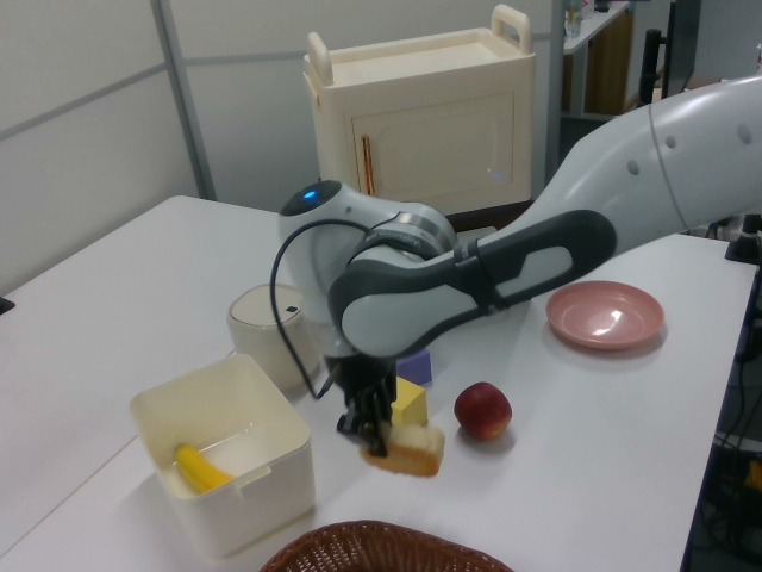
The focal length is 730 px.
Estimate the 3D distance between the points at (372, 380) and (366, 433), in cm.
6.8
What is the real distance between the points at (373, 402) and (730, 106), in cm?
48.9
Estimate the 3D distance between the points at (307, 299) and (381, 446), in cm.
23.7
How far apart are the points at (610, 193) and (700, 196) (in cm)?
6.8
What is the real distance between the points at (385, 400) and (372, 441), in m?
0.056
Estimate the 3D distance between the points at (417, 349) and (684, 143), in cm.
28.1
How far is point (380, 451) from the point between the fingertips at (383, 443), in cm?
2.7
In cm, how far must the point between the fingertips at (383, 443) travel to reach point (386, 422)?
2.8
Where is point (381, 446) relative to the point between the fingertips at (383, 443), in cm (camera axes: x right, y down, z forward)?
-0.3, -0.3, -2.9
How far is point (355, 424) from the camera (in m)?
0.822
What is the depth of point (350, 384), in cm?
82.1
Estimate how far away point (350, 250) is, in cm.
73.0
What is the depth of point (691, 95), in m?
0.579
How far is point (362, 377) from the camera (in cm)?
81.4
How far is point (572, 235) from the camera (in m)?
0.579
